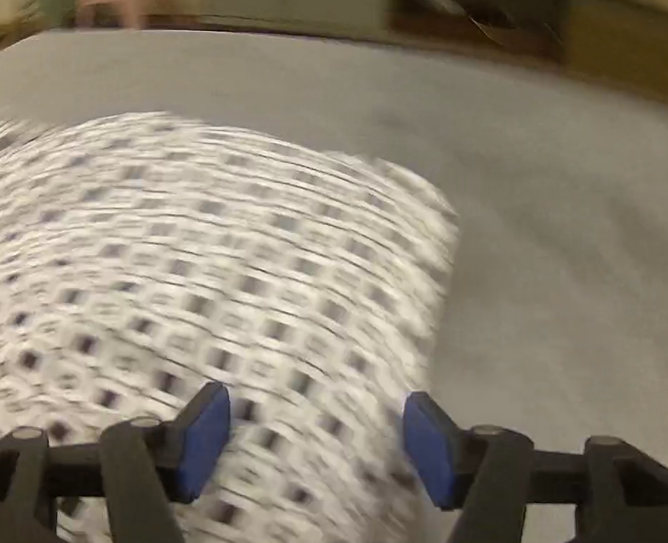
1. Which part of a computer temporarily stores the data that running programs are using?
RAM (random-access memory)
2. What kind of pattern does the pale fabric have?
It has a repeating geometric pattern of small dark squares on a whitish background.
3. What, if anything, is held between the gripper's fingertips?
Nothing is gripped between them
4. What's the depth to the surface at 548,21?
about 145.5 cm
5. Work out how far the spot @ 638,298 is from the camera's viewpoint.
about 22.6 cm
6. Please tell me whether the surface at 593,256 or the surface at 133,9 is farther from the camera.
the surface at 133,9
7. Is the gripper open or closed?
The gripper is open, with a wide gap between its two fingers.
